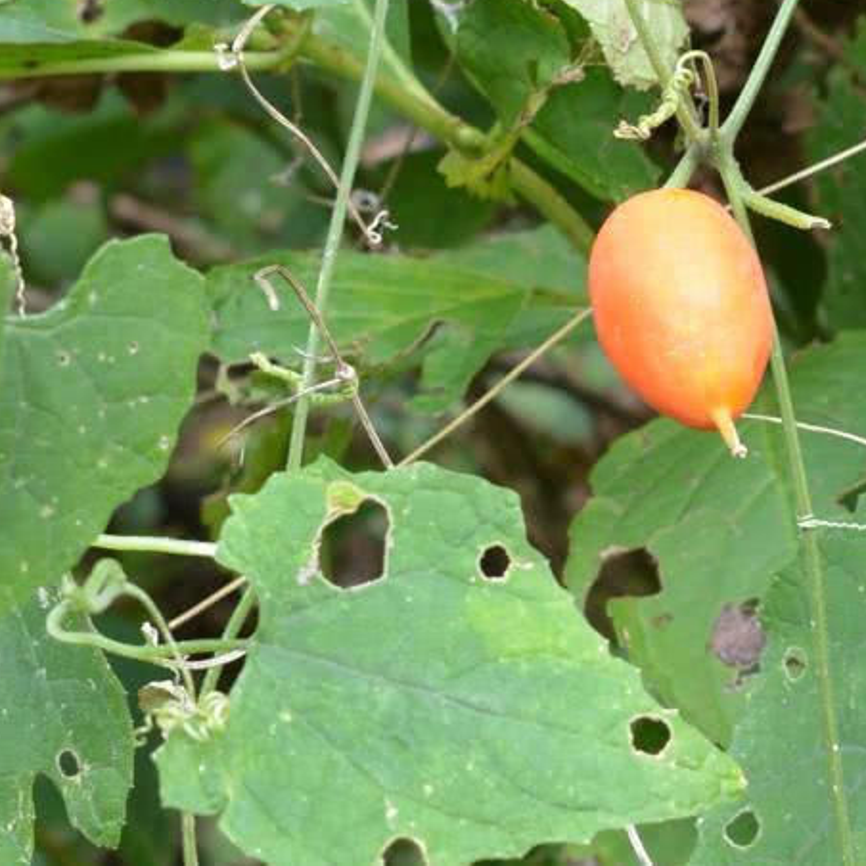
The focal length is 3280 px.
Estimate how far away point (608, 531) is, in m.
0.730
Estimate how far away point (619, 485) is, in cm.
73.7
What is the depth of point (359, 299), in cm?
76.3
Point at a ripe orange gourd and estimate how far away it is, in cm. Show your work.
Location: (683, 307)
Opposite edges: (644, 192), (734, 455)
Size in pixels = sqrt((734 - 644)^2 + (455 - 192)^2) = 278 px
Actual size ≈ 4.9 cm
Depth = focal length * actual size / size in pixels = 3280 * 4.9 / 278 = 57.8 cm
